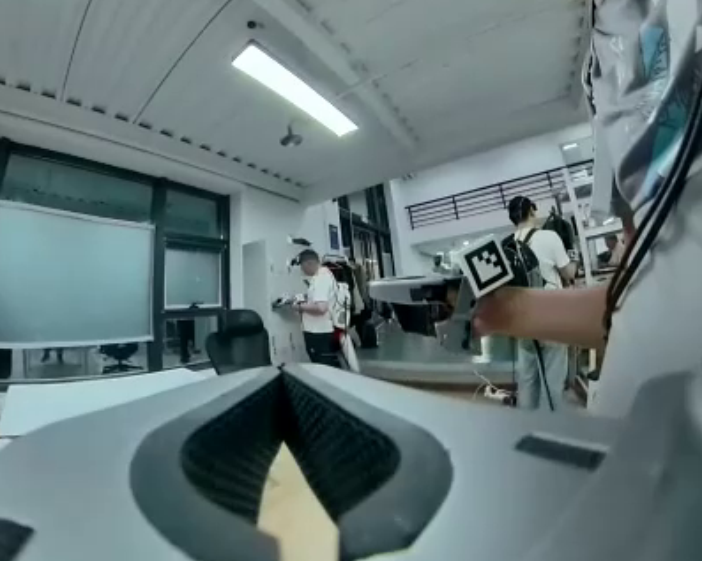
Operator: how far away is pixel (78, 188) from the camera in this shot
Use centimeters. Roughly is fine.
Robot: The depth is 157 centimeters.
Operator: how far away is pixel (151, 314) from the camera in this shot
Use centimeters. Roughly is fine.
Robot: The depth is 218 centimeters.
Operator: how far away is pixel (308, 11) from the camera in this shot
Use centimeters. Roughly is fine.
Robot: The depth is 117 centimeters.
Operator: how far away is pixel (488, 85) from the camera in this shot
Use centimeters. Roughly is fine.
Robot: The depth is 220 centimeters.
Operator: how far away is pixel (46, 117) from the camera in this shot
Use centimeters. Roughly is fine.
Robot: The depth is 98 centimeters.
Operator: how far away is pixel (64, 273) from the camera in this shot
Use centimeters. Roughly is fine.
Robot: The depth is 147 centimeters.
